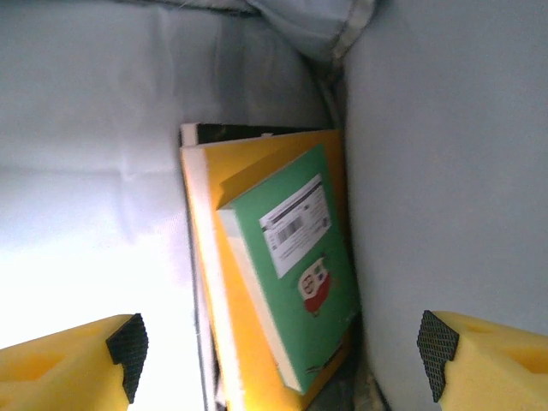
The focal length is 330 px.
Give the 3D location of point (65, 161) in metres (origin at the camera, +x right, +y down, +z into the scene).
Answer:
(-0.126, -0.027, 0.197)

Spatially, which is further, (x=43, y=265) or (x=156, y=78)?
(x=156, y=78)

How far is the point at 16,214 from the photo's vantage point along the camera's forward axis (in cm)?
17.9

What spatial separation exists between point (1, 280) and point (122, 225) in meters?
0.07

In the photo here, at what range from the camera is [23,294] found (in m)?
0.18

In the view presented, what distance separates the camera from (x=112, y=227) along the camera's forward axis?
0.704 feet

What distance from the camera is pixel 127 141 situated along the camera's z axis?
0.22 meters

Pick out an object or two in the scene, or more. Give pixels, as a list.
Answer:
- green book [295,265]
- yellow book [248,342]

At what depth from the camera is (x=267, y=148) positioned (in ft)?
0.74

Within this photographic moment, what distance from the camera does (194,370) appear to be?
249mm

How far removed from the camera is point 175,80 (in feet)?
0.75

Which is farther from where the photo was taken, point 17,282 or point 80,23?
point 80,23

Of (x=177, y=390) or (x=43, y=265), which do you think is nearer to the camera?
(x=43, y=265)

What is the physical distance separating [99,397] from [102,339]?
1.2 centimetres

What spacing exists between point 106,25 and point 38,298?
0.17 meters

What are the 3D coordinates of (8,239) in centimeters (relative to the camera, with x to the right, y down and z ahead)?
(-14.3, 1.8, 17.5)

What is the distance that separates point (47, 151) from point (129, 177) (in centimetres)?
4.7

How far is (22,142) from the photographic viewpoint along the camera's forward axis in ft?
0.60
